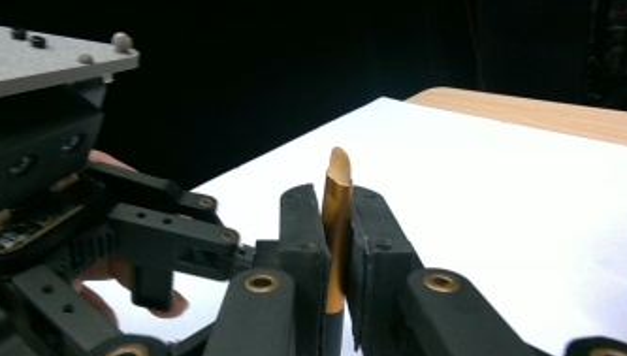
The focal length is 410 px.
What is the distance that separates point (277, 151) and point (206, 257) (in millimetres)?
396

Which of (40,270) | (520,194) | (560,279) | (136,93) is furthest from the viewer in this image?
(136,93)

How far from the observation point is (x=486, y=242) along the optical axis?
30.2 centimetres

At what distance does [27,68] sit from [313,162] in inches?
15.59

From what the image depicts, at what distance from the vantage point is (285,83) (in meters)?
1.33

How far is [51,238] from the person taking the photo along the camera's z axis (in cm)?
12.7

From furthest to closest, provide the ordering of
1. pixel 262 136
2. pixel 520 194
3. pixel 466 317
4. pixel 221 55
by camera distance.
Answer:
pixel 262 136, pixel 221 55, pixel 520 194, pixel 466 317

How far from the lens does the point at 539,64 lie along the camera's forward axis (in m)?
1.46

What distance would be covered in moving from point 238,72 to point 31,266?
114.9 cm

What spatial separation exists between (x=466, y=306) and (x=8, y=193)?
0.13 metres

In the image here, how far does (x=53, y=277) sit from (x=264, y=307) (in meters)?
0.09

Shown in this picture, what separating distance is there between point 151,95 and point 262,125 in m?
0.36

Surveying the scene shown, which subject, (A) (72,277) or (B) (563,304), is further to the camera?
(B) (563,304)

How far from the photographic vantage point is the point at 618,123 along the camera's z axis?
43.7 centimetres

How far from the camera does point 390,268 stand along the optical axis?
0.08 m

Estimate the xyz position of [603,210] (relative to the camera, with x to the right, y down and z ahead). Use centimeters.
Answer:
(20.7, 2.3, 30.1)

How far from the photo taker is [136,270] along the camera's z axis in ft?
0.54

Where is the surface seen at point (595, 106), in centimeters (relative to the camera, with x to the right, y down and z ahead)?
(99.2, -25.1, 149.4)

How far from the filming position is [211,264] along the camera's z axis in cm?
15.5

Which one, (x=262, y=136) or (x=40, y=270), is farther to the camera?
(x=262, y=136)

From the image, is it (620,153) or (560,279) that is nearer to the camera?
(560,279)

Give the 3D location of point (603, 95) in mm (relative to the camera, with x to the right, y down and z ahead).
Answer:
(1066, -304, 1567)

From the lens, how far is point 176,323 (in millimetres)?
308
